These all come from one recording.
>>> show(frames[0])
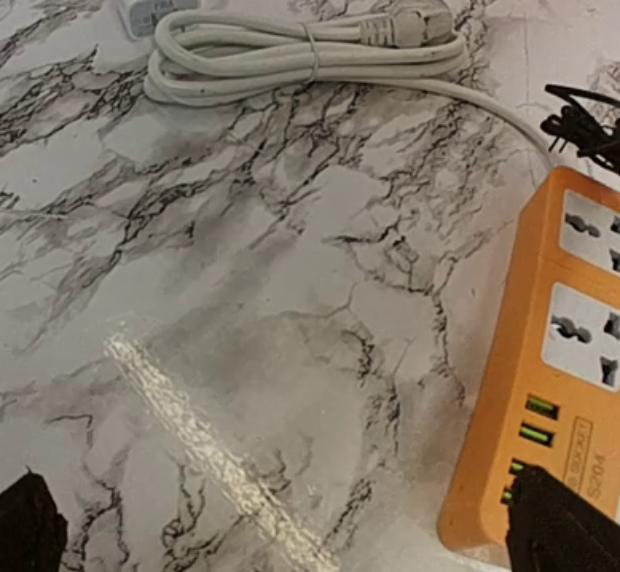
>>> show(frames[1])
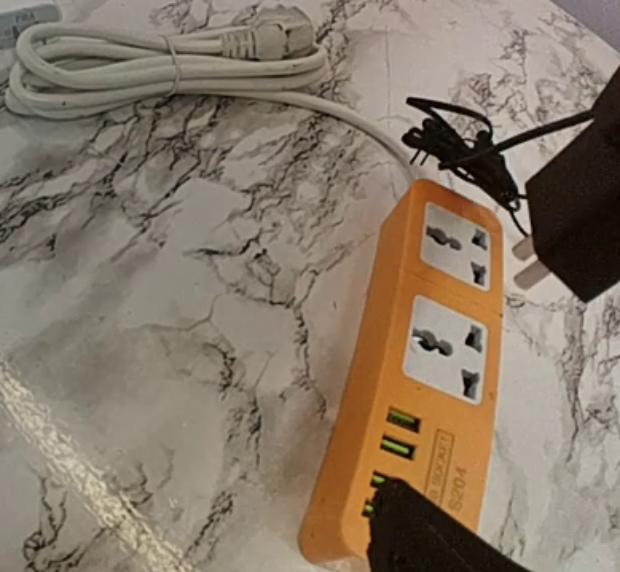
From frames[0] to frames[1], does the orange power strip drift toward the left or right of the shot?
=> Left.
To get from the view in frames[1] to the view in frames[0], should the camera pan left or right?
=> Left.
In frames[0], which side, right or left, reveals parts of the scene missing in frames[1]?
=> Left.
